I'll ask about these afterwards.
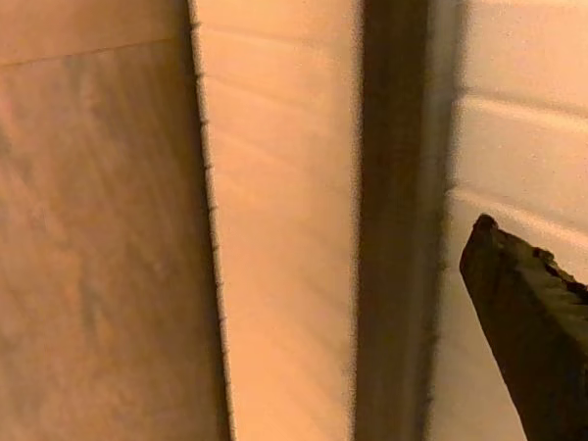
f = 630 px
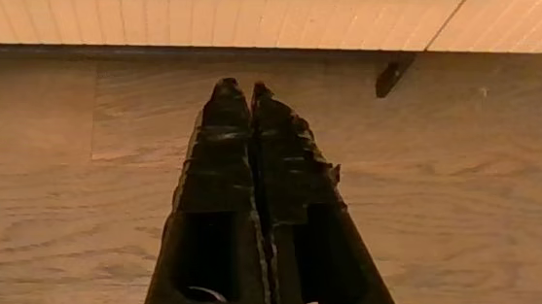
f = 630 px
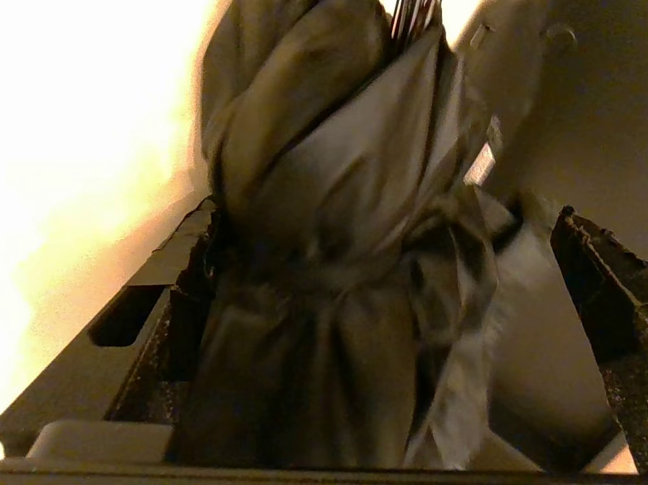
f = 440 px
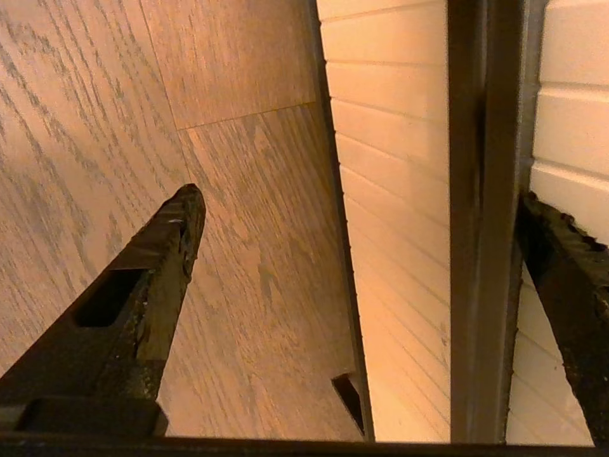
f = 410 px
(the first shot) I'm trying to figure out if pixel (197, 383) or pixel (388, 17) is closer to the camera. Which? Pixel (388, 17)
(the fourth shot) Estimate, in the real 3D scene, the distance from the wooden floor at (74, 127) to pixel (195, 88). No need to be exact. 9 cm
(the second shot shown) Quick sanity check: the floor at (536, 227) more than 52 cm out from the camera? Yes
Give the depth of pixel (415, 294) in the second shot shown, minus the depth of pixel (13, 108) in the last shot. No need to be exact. 39 cm
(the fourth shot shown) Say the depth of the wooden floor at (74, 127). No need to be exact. 30 cm
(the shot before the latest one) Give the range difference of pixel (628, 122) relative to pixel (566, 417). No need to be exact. -14 cm
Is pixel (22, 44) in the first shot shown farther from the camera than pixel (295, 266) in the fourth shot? No
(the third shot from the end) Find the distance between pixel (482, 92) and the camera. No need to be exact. 77 cm
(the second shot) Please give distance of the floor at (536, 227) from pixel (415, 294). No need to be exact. 16 cm
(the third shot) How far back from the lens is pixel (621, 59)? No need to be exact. 27 cm
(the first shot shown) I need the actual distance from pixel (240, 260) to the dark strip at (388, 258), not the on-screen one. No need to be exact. 13 cm
